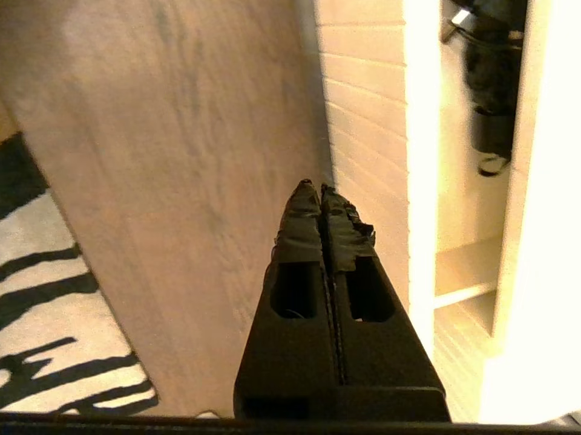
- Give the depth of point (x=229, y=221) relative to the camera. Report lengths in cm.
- It's 68.0 centimeters away.
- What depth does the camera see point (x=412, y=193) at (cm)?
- It's about 24.9 centimeters away.
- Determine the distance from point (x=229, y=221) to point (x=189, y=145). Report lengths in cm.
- Straight line: 14.9 centimeters.
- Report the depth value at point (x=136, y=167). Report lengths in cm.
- Around 60.0 centimeters.
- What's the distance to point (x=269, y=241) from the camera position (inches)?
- Around 28.2 inches.
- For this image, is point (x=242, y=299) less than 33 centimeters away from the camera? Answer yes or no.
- No
